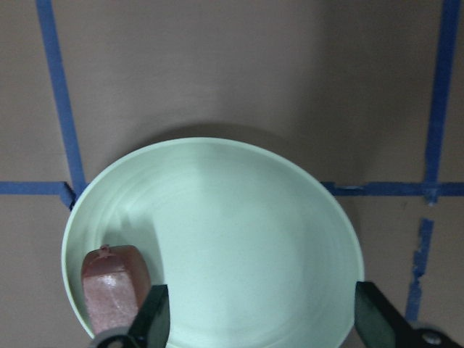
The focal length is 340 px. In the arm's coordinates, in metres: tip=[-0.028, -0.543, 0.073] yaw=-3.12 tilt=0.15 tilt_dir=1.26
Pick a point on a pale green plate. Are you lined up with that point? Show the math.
Pale green plate: at (251, 246)
Where the gripper would land: (257, 230)
Error right in the picture ≈ -0.004 m
Error up in the picture ≈ -0.013 m
Picture right, in the arm's axes = (cos(yaw), sin(yaw)) = (cos(-3.12), sin(-3.12)) = (-1.000, -0.022)
Picture up, in the arm's axes = (-sin(yaw), cos(yaw)) = (0.022, -1.000)
Move = error right · picture right + error up · picture up = -0.004 · (-1.000, -0.022) + (-0.013) · (0.022, -1.000) = (0.004, 0.013) m
Target = tip + move = (-0.028, -0.543) + (0.004, 0.013) = (-0.024, -0.530) m
Length of the move = √(0.004² + 0.013²) = 0.014 m
Lined up (within 0.02 m)? 0.014 < 0.02, so yes
